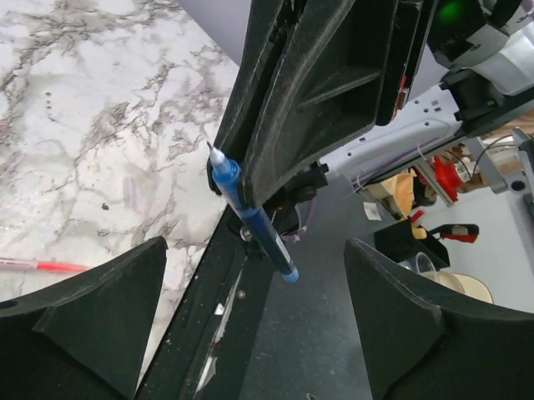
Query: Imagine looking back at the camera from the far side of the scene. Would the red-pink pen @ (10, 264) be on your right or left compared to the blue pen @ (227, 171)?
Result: Right
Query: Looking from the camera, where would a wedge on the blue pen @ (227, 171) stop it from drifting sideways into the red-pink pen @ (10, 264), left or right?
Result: Left
